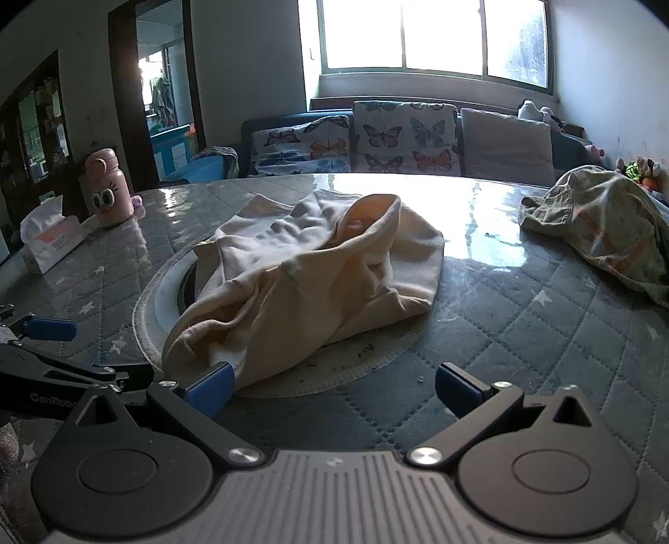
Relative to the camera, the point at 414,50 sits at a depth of 78.7 in.
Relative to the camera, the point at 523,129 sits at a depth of 56.4 in.
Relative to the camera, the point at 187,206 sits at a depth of 20.5 in.
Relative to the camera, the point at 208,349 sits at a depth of 7.7 in.
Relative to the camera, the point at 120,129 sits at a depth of 76.6 in.
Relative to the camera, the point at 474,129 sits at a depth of 59.5 in.
